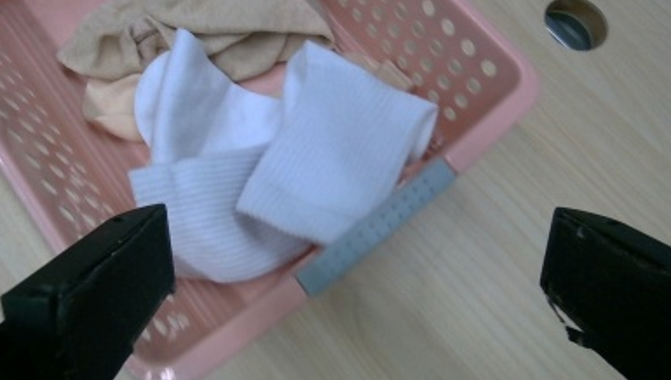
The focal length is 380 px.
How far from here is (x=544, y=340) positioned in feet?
0.75

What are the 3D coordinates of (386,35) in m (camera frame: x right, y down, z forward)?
(0.032, -0.097, 0.239)

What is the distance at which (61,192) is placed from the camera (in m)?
0.16

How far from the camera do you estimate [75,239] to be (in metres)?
0.15

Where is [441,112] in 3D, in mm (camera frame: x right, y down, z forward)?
(67, -49, 241)

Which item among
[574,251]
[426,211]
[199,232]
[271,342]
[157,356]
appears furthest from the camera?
[426,211]

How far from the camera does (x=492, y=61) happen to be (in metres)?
0.19

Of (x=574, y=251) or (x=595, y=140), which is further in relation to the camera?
(x=595, y=140)

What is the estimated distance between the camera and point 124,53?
0.23m

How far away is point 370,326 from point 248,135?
0.449 feet

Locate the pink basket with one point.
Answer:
(478,98)

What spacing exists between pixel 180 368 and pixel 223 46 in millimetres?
188

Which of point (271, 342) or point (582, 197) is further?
point (582, 197)

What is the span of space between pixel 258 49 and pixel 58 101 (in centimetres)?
13.3

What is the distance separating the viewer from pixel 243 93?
0.789ft

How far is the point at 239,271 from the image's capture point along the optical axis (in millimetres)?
200

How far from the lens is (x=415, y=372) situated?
216 millimetres

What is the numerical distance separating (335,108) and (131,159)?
0.433 ft
